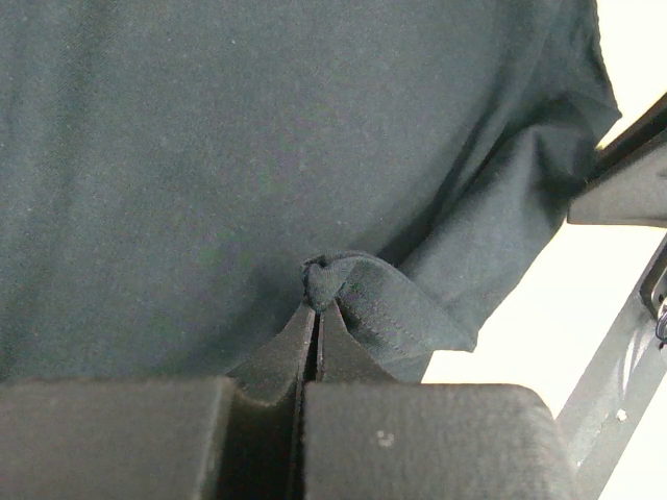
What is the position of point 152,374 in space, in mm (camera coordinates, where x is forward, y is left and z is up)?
(154, 70, -45)

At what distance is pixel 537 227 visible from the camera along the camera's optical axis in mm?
213

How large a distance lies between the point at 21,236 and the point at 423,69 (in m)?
0.18

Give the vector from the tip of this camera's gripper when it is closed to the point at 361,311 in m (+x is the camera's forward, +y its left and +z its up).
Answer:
(0.004, -0.015, -0.005)

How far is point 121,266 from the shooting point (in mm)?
143

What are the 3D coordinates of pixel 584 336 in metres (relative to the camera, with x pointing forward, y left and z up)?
(0.306, -0.187, -0.061)

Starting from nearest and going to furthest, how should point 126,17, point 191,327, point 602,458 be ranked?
1. point 126,17
2. point 191,327
3. point 602,458

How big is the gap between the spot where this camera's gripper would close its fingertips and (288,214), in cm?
4.2

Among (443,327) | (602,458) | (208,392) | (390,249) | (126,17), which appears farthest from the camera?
(602,458)

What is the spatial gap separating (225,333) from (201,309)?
0.01 m

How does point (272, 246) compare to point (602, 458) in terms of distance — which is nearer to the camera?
point (272, 246)

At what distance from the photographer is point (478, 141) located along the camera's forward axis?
0.708 ft

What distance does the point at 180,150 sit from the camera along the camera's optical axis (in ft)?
0.48

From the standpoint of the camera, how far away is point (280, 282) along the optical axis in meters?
0.17

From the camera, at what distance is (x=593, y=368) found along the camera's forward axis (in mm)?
321

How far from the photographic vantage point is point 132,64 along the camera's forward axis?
0.441 feet

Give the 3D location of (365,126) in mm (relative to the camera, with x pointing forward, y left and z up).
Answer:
(182, -13, 58)

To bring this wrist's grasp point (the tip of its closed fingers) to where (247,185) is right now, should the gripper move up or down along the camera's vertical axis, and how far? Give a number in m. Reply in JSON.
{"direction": "up", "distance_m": 0.044}

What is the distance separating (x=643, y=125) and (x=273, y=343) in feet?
0.60

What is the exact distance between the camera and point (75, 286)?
137 millimetres

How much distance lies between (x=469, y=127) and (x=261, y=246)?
127 mm

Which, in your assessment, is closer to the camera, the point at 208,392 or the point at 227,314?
the point at 208,392

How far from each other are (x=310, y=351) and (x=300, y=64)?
11.8 centimetres

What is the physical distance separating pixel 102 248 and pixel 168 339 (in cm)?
4.1

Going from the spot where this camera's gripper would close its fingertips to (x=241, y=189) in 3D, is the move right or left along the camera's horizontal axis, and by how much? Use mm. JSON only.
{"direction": "left", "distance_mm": 31}

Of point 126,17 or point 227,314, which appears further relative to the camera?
point 227,314

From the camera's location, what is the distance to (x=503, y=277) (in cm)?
21.4
